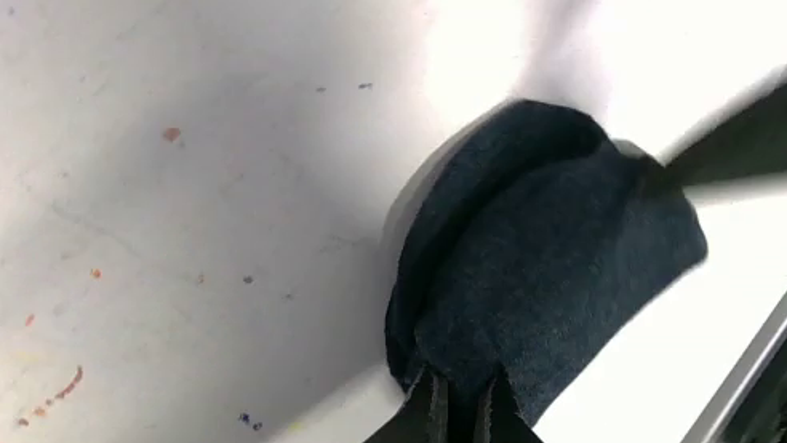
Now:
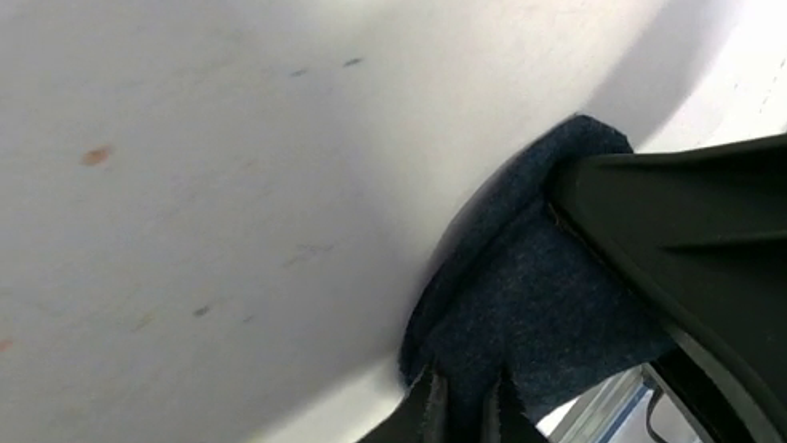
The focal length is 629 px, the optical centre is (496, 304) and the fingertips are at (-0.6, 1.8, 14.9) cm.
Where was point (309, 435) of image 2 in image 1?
[351, 434]
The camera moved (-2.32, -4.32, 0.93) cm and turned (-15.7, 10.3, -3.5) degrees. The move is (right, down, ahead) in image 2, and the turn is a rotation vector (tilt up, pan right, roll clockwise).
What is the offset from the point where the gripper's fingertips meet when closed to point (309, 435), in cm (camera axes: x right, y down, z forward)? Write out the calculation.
In image 1: (351, 434)
Lens distortion: small
Corrected for the turn = (351, 434) rotated by (15.7, -10.3, 3.5) degrees = (226, 249)
Shift in y = 249 - 435 = -186 px
Pixels from centre = 249 - 304 = -55 px
Depth = (focal length * move down - pixels from centre * move ahead) / shift = (629 * (-4.32) - (-55) * 0.93) / (-186) = (-2717.28 - (-51.15)) / (-186) = -2666.13 / (-186) = 14.3 cm
Right of the camera = (x - centre x) * depth / focal length = (309 - 496) * 14.3 / 629 = -4.3 cm
Down from the camera = (y - centre y) * depth / focal length = (435 - 304) * 14.3 / 629 = 3.0 cm
From the fingertips = (right, down, depth) - fingertips = (-4.3, 3.0, 14.3) - (-0.6, 1.8, 14.9) = (-3.7, 1.2, -0.6) cm
Would closing now pinch that exact spot? maybe
